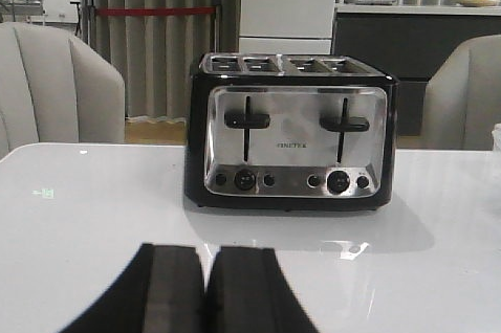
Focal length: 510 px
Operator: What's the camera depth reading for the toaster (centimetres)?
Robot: 62.3 cm
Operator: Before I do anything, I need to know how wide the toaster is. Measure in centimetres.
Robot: 24.9 cm
